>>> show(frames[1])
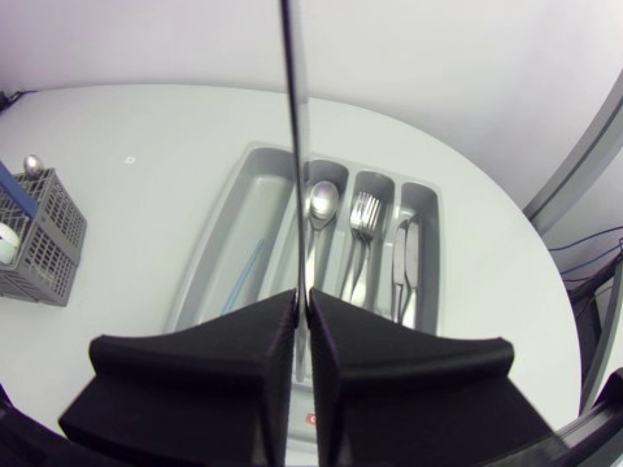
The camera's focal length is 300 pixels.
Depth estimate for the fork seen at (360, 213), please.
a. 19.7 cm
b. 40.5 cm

b.

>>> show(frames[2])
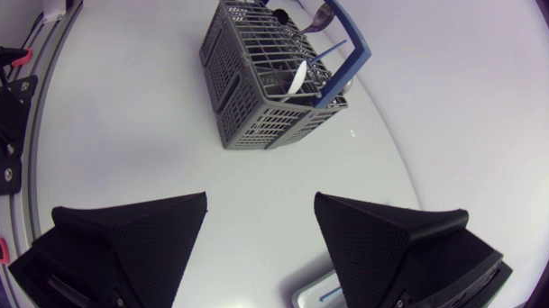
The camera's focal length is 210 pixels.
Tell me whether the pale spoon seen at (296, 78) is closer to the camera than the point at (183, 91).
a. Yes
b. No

a.

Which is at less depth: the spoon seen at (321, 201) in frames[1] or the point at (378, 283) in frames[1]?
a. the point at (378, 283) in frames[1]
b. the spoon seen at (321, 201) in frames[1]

a.

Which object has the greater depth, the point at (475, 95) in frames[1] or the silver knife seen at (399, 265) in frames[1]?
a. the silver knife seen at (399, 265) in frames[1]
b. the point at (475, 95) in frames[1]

b.

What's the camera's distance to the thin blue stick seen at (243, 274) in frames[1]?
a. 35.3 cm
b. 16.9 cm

a.

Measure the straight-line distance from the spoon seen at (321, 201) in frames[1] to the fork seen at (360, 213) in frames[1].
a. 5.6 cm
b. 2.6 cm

a.

